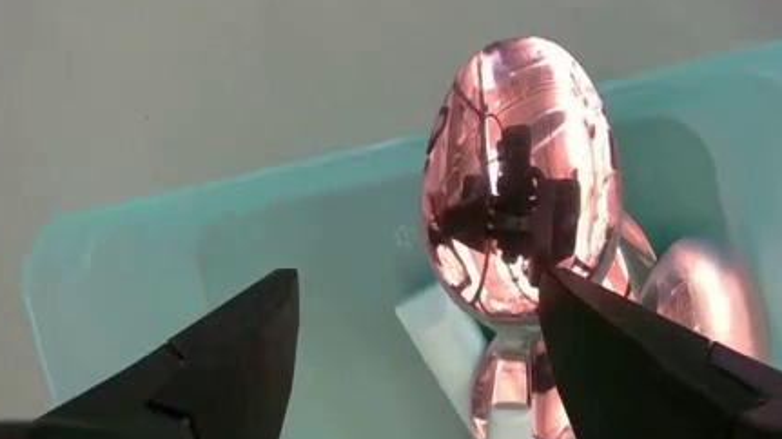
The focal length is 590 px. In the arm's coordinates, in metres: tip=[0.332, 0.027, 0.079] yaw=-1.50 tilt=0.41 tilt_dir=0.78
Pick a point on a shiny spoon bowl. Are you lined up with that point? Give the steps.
Shiny spoon bowl: pixel (516, 175)
Spot straight below the gripper: (449, 285)
Gap right in the picture ≈ 0.013 m
Gap up in the picture ≈ 0.023 m
Picture right, in the arm's axes = (cos(yaw), sin(yaw)) = (cos(-1.50), sin(-1.50)) = (0.071, -0.997)
Picture up, in the arm's axes = (-sin(yaw), cos(yaw)) = (0.997, 0.071)
Move = gap right × picture right + gap up × picture up = 0.013 × (0.071, -0.997) + 0.023 × (0.997, 0.071) = (0.024, -0.011) m
New position = tip + move = (0.332, 0.027) + (0.024, -0.011) = (0.356, 0.016) m
Length of the move = √(0.024² + (-0.011)²) = 0.026 m
Lined up (within 0.02 m)? 0.026 ≥ 0.02, so no
